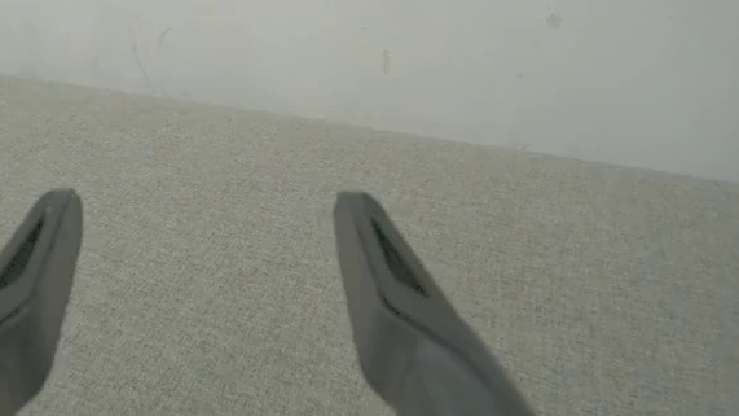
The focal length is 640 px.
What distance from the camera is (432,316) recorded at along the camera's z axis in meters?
0.087

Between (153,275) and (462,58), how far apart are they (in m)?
0.345

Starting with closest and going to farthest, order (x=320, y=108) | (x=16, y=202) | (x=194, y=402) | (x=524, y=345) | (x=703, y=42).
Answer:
(x=194, y=402)
(x=524, y=345)
(x=16, y=202)
(x=703, y=42)
(x=320, y=108)

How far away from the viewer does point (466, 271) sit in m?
0.302

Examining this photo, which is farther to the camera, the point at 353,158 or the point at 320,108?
the point at 320,108

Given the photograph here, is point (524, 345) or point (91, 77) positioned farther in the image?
point (91, 77)

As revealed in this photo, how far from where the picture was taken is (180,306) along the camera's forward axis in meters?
0.264

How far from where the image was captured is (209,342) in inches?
9.81

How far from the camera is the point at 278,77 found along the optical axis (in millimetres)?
592

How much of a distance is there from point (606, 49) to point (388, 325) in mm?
473

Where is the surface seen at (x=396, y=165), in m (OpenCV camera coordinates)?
(0.014, -0.026, 0.390)

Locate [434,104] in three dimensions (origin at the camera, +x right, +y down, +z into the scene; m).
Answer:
(0.053, -0.089, 0.567)

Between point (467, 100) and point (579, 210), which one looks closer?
point (579, 210)

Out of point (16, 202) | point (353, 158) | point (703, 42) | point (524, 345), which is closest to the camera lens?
point (524, 345)

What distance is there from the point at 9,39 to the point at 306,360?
0.607 metres

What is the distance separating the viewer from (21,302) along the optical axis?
0.248ft

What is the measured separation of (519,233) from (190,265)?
157mm

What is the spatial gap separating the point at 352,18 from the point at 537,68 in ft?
0.487

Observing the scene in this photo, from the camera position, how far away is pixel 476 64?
53.8 centimetres

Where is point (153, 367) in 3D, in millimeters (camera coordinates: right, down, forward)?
(-80, 60, 237)

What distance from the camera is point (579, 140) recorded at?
0.554 metres

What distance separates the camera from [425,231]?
1.074 feet
